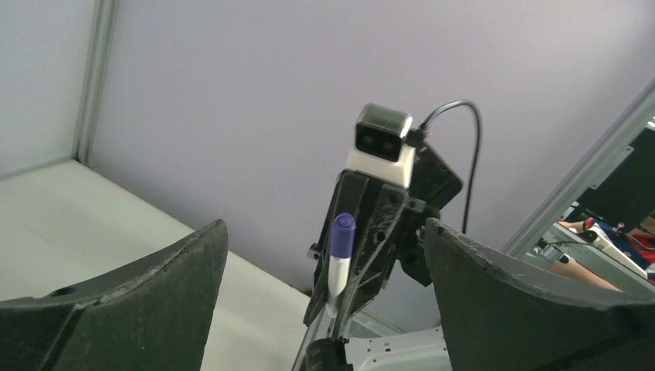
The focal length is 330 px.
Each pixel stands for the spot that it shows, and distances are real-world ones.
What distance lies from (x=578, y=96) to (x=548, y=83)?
0.058 meters

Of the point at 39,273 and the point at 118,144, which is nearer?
the point at 39,273

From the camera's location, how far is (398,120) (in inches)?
10.55

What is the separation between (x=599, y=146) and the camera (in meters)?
0.624

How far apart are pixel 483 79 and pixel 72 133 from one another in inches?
37.33

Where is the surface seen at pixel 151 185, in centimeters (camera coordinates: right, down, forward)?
(-46.6, -0.2, 86.3)

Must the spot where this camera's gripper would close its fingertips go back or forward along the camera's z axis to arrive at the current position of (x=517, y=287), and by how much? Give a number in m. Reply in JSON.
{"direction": "back", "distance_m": 0.073}

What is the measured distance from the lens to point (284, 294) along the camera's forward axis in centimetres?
77.9

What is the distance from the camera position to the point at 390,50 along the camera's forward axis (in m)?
0.642

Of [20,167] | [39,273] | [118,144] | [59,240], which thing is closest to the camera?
[39,273]

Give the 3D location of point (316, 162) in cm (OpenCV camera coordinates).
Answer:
(-2.9, -5.4, 75.1)

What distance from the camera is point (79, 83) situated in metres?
0.761

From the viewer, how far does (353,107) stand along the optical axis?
0.693 m

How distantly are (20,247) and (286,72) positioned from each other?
1.916 feet

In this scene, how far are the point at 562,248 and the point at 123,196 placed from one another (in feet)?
3.676

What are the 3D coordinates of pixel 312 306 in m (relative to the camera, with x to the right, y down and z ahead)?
(-0.012, 0.085, 0.237)

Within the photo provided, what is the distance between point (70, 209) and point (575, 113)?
102.8 cm

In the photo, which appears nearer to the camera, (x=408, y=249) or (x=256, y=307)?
(x=408, y=249)

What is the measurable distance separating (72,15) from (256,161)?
469 mm

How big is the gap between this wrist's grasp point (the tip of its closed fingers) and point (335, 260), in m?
0.065

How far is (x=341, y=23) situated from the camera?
0.644 metres

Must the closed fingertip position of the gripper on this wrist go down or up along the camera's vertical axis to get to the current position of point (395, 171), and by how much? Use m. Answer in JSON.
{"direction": "up", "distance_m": 0.031}

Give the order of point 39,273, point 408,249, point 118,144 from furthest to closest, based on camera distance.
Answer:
point 118,144, point 39,273, point 408,249

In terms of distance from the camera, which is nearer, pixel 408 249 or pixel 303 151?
pixel 408 249

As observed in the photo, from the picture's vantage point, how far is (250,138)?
2.507 feet

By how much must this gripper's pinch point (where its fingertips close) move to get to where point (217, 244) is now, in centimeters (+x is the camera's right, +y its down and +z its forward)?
(-4.4, 0.6, -1.5)

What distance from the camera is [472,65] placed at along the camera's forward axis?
0.622 metres
